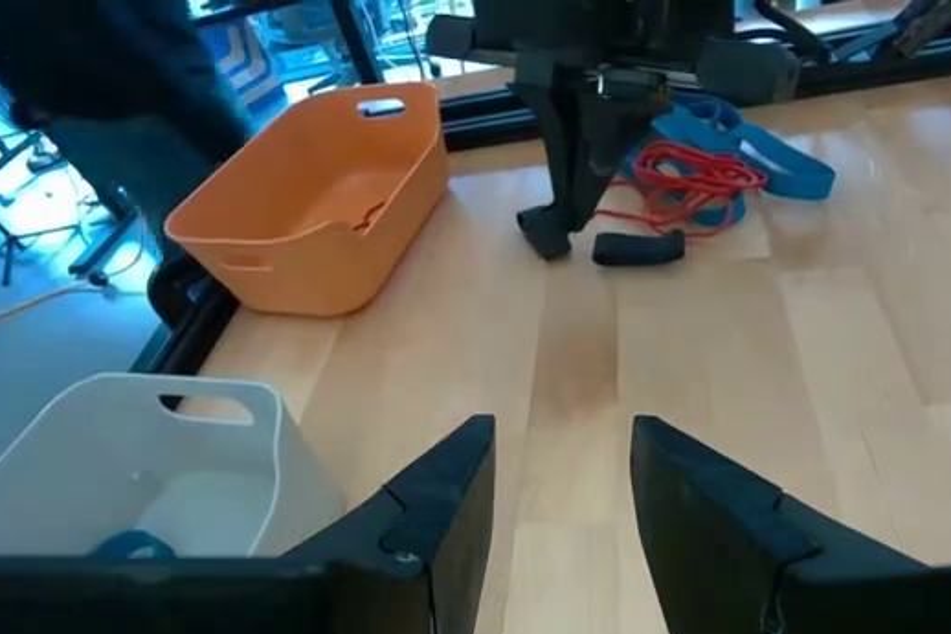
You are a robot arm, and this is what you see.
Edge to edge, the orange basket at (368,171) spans 0.212 m.
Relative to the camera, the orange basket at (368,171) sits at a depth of 0.532 m.
